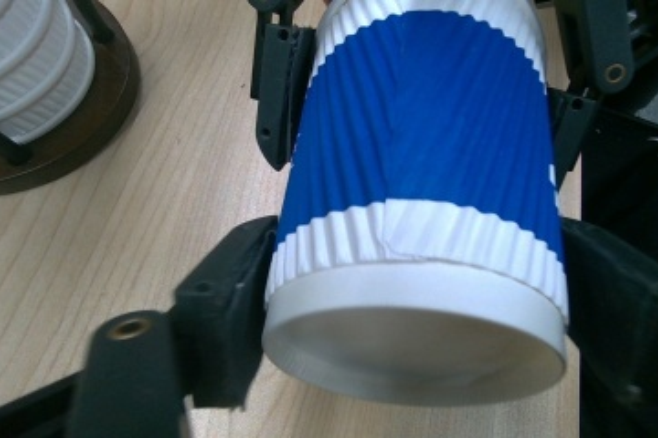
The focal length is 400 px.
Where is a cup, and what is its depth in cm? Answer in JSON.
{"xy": [417, 287], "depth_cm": 5.6}
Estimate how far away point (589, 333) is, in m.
0.078
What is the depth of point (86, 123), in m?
0.159
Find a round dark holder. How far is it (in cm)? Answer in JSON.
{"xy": [28, 165], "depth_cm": 15.0}
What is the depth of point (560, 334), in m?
0.065
